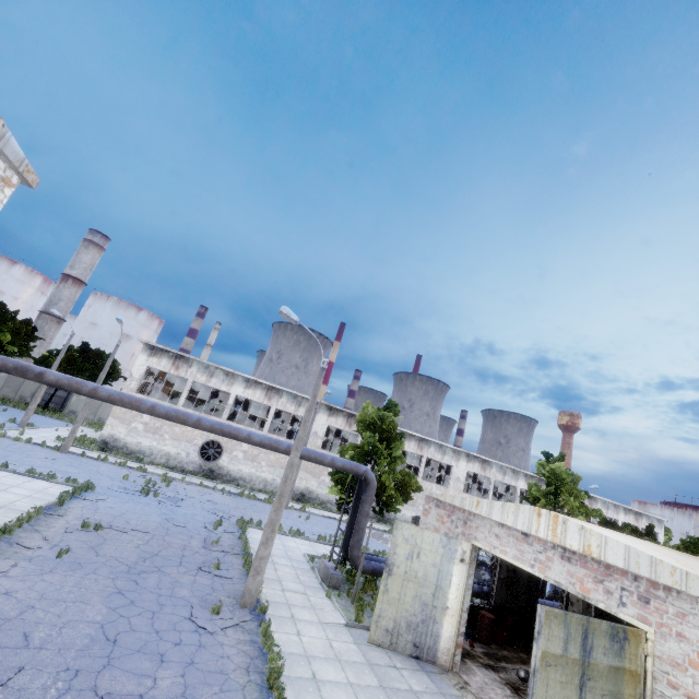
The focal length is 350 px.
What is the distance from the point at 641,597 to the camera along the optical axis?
763 cm

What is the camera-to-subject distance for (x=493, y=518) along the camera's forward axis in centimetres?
1172

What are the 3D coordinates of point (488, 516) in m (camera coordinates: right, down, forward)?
(4.75, 5.68, 11.91)

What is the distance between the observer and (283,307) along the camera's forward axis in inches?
541

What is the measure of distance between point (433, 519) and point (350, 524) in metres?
4.59

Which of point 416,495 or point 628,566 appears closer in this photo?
point 628,566

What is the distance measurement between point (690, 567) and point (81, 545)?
705 inches

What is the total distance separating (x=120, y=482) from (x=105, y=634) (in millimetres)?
16320

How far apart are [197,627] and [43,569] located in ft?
16.2

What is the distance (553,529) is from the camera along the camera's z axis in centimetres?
972

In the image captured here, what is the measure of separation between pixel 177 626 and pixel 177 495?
49.9ft

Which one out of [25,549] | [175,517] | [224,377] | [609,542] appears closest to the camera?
[609,542]

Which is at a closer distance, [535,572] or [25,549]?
[535,572]

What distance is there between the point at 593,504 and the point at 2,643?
5824 centimetres

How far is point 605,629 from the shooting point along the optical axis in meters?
7.12

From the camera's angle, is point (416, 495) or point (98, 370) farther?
point (98, 370)

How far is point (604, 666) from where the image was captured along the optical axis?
6.95m

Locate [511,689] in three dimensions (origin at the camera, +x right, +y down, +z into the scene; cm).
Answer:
(528, 1108, 1138)

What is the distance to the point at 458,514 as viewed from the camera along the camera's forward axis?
13.6 meters

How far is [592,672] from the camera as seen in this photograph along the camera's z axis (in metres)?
6.86

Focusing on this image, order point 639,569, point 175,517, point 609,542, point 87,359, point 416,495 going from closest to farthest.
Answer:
point 639,569 → point 609,542 → point 175,517 → point 416,495 → point 87,359

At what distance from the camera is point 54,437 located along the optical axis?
97.6 feet

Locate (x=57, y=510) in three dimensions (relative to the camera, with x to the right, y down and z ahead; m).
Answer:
(-12.30, 6.78, 14.71)
